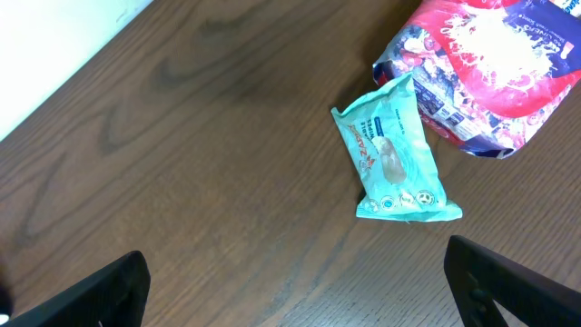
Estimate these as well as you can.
**Question:** Give the 3D distance separating the point at (233, 19) and the point at (546, 108). Round it.
**Answer:** 30 cm

**Question:** Would the point at (157, 289) be farther from the viewpoint than the point at (546, 108)?
**Answer:** yes

**Question:** What depth does the camera see the point at (242, 229) at? Round it.
**Answer:** 29 cm

**Question:** how about the point at (342, 61), is it farther than 50 cm from the camera
**Answer:** no

**Question:** Measure the point at (242, 229) to the point at (440, 197), straight line. Round it.
**Answer:** 18 cm

**Question:** Which is the more faraway one, the point at (440, 197) or the point at (308, 89)?
**Answer:** the point at (308, 89)

